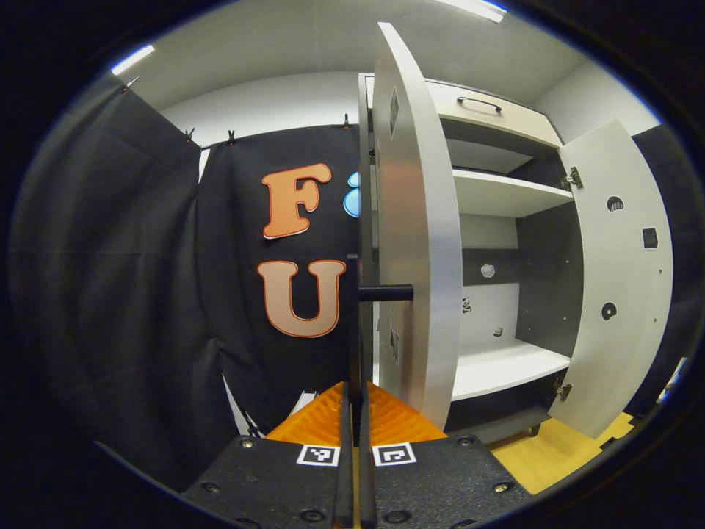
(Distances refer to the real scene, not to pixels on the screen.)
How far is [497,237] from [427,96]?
0.70m

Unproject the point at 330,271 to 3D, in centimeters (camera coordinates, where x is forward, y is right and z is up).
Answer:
(82.5, -7.6, -2.8)

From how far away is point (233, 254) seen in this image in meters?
0.86

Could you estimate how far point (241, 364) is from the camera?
830 millimetres

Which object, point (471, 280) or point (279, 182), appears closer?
point (471, 280)

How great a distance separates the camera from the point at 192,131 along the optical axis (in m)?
0.73

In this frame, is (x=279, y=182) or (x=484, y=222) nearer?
(x=484, y=222)

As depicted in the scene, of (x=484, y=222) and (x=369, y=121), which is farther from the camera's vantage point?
(x=484, y=222)

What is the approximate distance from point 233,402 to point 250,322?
18.94 inches

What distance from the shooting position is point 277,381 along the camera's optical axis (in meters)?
0.86

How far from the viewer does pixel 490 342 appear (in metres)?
0.65

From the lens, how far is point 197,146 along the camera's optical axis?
0.80 metres

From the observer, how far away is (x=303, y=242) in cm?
83.6

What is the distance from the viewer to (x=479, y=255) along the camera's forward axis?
2.123ft

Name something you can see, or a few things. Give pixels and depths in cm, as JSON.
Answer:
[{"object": "shoe cabinet", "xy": [512, 195], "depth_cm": 42.0}]

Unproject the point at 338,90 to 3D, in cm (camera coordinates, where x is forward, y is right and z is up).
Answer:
(103.3, -8.5, 117.2)

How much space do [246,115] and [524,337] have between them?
1769 mm

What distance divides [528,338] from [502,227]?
42.5 cm
